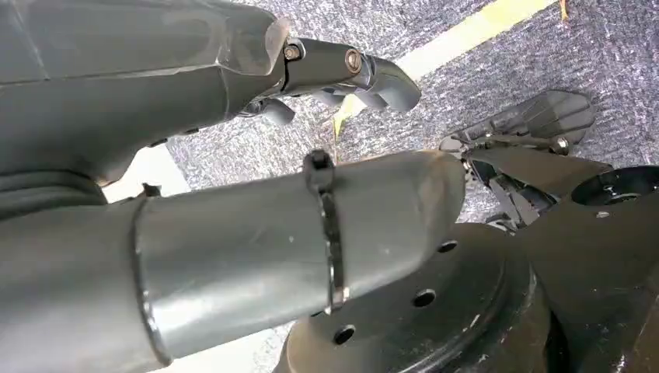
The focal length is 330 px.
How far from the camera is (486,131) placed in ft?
1.87

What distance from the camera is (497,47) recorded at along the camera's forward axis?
51.9 cm

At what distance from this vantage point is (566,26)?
0.47 m

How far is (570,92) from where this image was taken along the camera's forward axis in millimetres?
498

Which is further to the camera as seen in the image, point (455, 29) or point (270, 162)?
point (270, 162)

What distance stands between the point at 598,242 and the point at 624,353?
0.07m

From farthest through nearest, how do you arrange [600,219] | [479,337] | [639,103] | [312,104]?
[312,104], [639,103], [600,219], [479,337]

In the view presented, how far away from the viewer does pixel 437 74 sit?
584 mm

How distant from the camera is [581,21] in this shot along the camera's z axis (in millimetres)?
457

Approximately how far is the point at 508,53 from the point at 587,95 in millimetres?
131

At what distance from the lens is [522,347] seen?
0.10 m

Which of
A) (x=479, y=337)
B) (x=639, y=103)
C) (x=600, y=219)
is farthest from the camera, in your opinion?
(x=639, y=103)

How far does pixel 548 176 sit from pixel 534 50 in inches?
12.47

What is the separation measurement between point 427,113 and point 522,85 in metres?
0.16

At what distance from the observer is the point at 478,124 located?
0.58 meters

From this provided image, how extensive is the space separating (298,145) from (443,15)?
0.43 m

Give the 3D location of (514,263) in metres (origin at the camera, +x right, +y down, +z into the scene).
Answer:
(0.064, 0.027, 0.118)

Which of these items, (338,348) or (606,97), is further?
(606,97)

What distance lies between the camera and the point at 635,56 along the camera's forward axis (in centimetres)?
44.9

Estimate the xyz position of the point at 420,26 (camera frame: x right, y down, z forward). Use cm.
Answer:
(14.4, -27.5, 56.3)

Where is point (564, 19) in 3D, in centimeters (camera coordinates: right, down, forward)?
(32.4, -23.9, 46.4)

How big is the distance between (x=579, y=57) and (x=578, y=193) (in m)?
0.37

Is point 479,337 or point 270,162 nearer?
point 479,337
